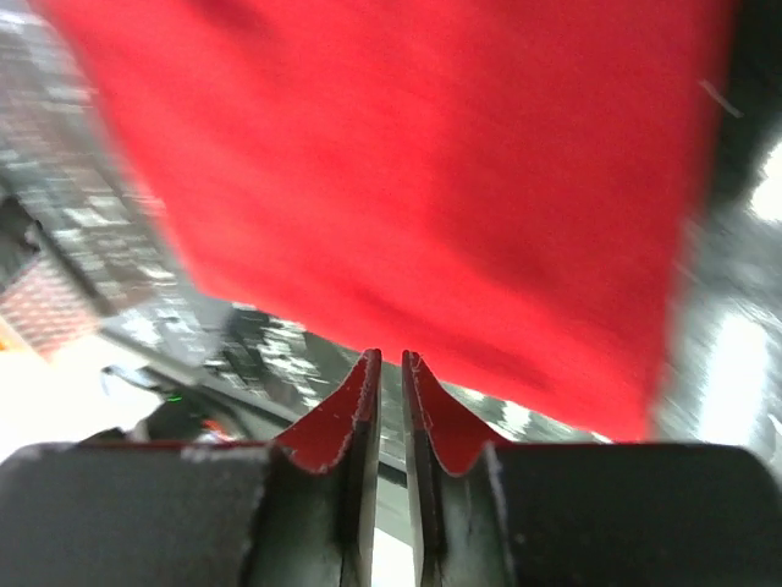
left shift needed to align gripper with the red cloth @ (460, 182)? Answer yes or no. No.
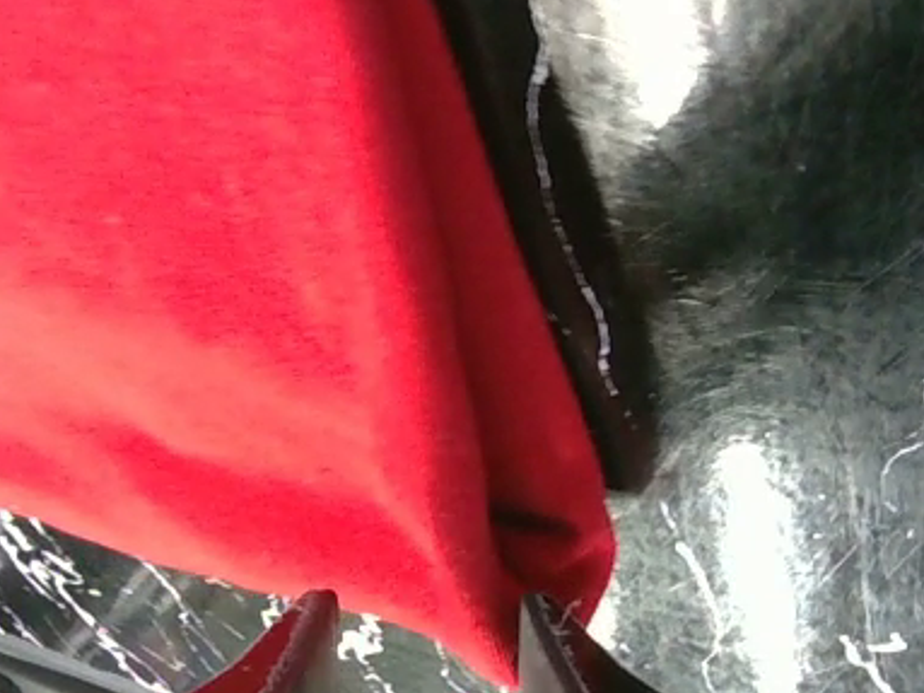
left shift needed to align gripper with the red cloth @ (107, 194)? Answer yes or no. Yes.
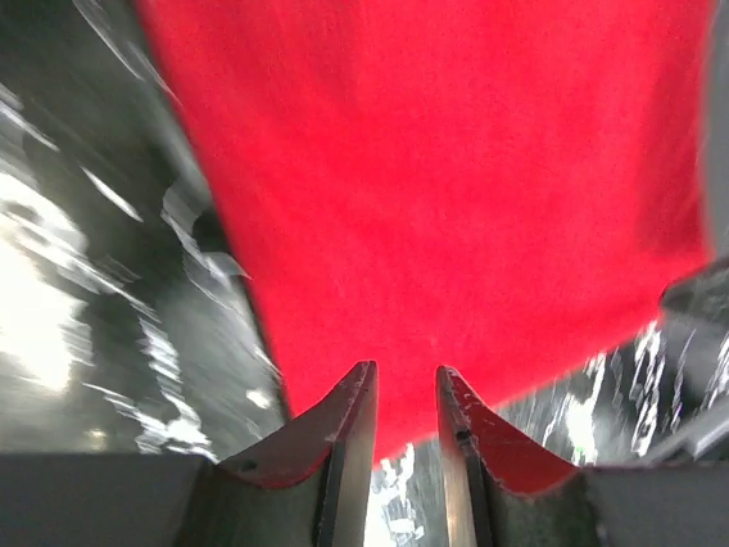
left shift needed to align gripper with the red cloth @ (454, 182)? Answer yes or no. No.
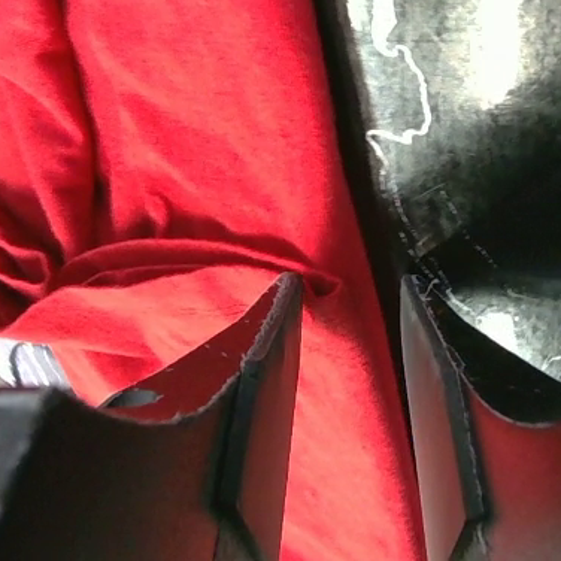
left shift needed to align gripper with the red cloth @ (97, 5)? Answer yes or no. Yes.
